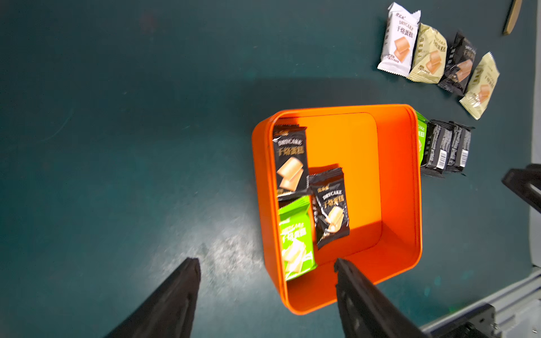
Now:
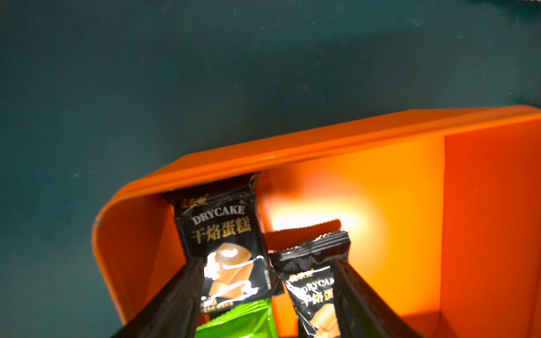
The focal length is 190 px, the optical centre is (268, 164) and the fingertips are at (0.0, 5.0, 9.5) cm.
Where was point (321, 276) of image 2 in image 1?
[334, 186]
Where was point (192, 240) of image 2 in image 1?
[278, 154]
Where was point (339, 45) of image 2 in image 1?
[327, 79]
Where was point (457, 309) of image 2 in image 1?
[389, 219]
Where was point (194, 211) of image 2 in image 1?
[279, 139]
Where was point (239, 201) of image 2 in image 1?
[299, 137]
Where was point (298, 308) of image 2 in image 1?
[320, 210]
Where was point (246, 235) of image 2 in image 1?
[301, 155]
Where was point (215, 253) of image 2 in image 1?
[286, 162]
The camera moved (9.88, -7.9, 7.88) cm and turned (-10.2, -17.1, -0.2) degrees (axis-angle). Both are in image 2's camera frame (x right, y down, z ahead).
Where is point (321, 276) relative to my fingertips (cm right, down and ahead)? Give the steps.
Match in image 1: (334, 186)
Lens distortion: small
With the camera's turn undone = (334, 186) rotated by (10.2, 17.1, 0.2) degrees = (407, 153)
Parallax in y = 153 − 276 = -123 px
Pixels from centre = 153 − 164 = -11 px
Depth = (focal length × move down − pixels from centre × move ahead) ÷ parallax = (190 × (-7.9) − (-11) × 7.88) ÷ (-123) = (-1501 − (-86.68)) ÷ (-123) = -1414.32 ÷ (-123) = 11.5 cm
Right of the camera ≈ 3.2 cm
Down from the camera ≈ 6.3 cm
From the fingertips = (right, down, depth) − fingertips = (3.2, 6.3, 11.5) − (0.0, 5.0, 9.5) = (3.2, 1.3, 2.0) cm
Between the fingers? no
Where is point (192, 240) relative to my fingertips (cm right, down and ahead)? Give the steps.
Match in image 1: (278, 154)
Lens distortion: small
With the camera's turn undone = (278, 154) rotated by (10.2, 17.1, 0.2) degrees = (339, 117)
Parallax in x = 339 − 192 = 147 px
Pixels from centre = 339 − 268 = 71 px
Depth = (focal length × move right − pixels from centre × move ahead) ÷ parallax = (190 × 9.88 − 71 × 7.88) ÷ 147 = (1877.2 − 559.48) ÷ 147 = 1317.72 ÷ 147 = 9.0 cm
Right of the camera ≈ -3.6 cm
Down from the camera ≈ 3.3 cm
From the fingertips = (right, down, depth) − fingertips = (-3.6, 3.3, 9.0) − (0.0, 5.0, 9.5) = (-3.6, -1.7, -0.5) cm
Between the fingers? maybe
